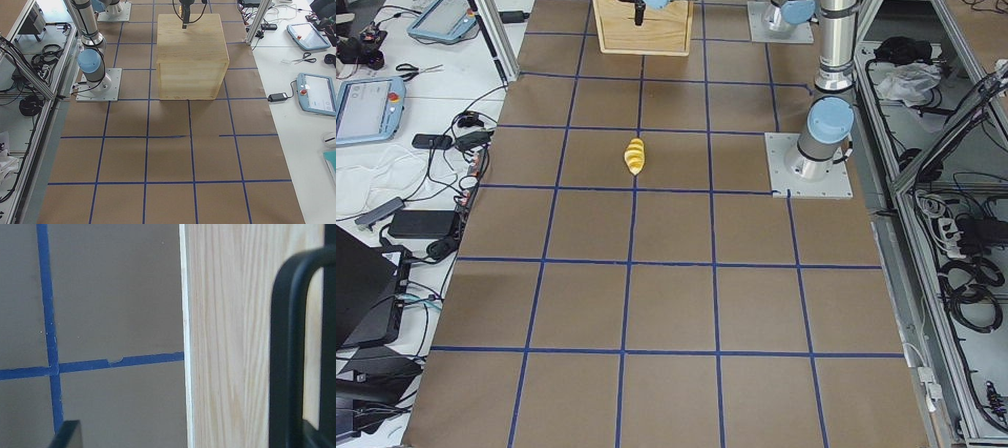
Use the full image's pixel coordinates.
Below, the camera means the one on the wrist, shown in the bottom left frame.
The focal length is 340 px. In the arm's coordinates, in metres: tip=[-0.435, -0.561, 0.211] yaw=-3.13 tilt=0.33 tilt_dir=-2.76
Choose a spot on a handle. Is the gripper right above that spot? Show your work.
Handle: pixel (288, 393)
Spot straight below the gripper: (114, 369)
Gap right in the picture ≈ 0.027 m
Gap up in the picture ≈ 0.024 m (as if seen from straight overhead; perspective puts the point's pixel below the landing spot)
Picture right, in the arm's axes = (cos(yaw), sin(yaw)) = (cos(-3.13), sin(-3.13)) = (-1.000, -0.012)
Picture up, in the arm's axes = (-sin(yaw), cos(yaw)) = (0.012, -1.000)
Move = gap right × picture right + gap up × picture up = 0.027 × (-1.000, -0.012) + 0.024 × (0.012, -1.000) = (-0.027, -0.024) m
Target = tip + move = (-0.435, -0.561) + (-0.027, -0.024) = (-0.462, -0.585) m
Length of the move = √((-0.027)² + (-0.024)²) = 0.036 m
Lined up (within 0.02 m)? 0.036 ≥ 0.02, so no
